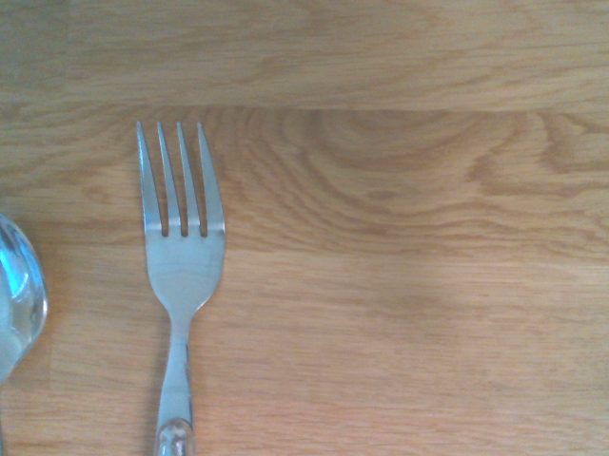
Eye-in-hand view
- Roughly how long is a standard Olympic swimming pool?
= An Olympic swimming pool is 50 metres long.
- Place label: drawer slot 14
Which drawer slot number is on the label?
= The label says drawer slot 14.
- Roughly how far is the point at (67, 378) from the fork @ (182, 275) in the actual scene? Use centimeters. Just the number.
= 5.4
- How far is the point at (404, 56) away from the point at (258, 437)? Use centimeters. Just the number.
= 14.1
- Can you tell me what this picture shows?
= A metal fork lies on a wooden surface, with part of a shiny spoon visible at the left edge.
- From where this photo was taken, how far away is the fork @ (182, 275)? Use centimeters. Just the number.
= 19.9
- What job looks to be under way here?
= Possibly handling or sorting cutlery
- need distance the point at (404, 155) to the point at (25, 325)
Use centimeters. Just the number.
= 13.9
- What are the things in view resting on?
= On a wooden surface
